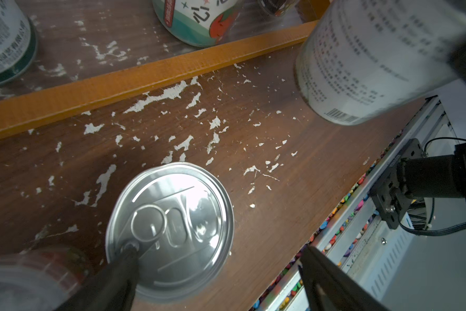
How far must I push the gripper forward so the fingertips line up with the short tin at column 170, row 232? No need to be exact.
approx. 1 centimeter
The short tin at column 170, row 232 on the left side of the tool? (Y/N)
Y
